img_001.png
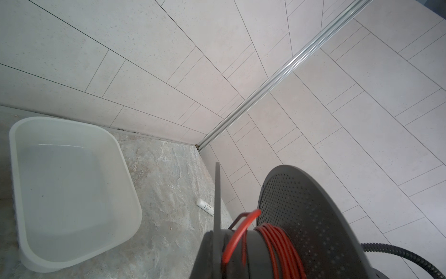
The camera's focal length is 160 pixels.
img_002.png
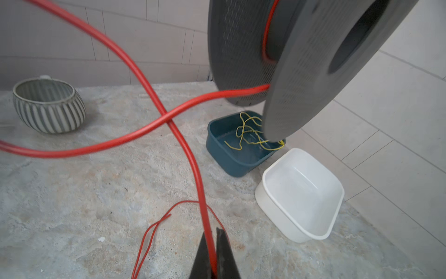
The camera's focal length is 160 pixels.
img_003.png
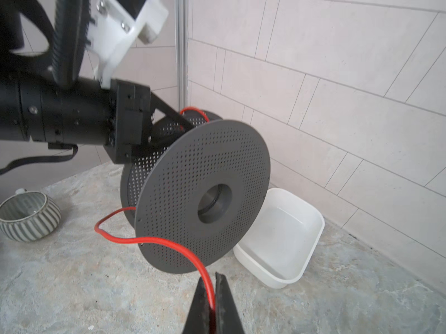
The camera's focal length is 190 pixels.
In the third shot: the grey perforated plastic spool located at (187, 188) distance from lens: 7.6 in
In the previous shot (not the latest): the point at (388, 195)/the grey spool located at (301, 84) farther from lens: the point at (388, 195)
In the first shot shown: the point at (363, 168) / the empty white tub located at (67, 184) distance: 33.8 in
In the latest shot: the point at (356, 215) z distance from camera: 21.5 in
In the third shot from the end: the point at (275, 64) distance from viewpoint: 27.3 in
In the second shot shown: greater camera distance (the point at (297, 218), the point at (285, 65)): the point at (297, 218)
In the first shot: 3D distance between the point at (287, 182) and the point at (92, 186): 15.3 in
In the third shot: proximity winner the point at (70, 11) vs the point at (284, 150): the point at (70, 11)
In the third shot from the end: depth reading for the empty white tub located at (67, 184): 11.4 in
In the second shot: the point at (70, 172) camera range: 11.6 in
